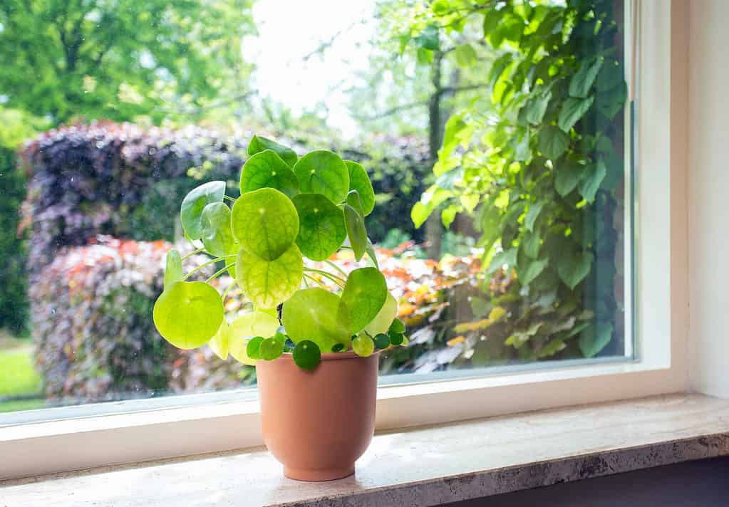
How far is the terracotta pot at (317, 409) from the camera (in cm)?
81.4
